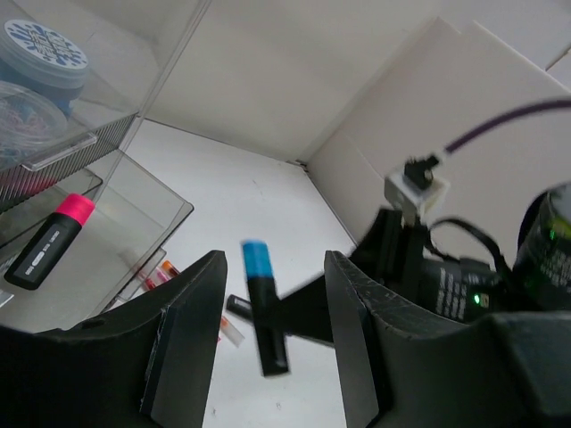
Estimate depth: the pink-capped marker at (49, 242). 276 millimeters
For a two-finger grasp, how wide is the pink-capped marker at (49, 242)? 25 millimeters
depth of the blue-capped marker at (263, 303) 249 millimeters
